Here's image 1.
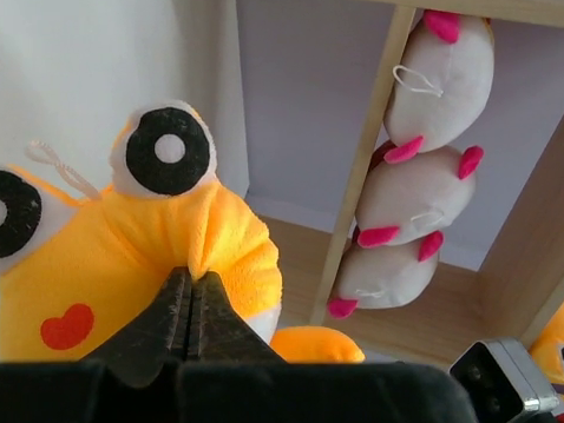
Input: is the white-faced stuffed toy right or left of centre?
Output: right
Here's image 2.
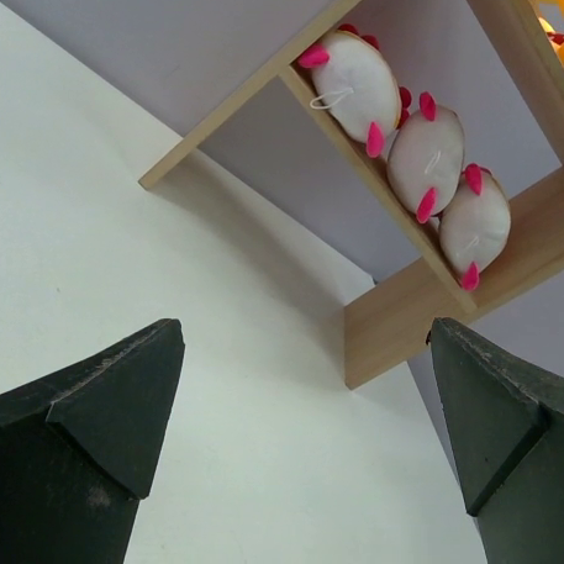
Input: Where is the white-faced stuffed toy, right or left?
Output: right
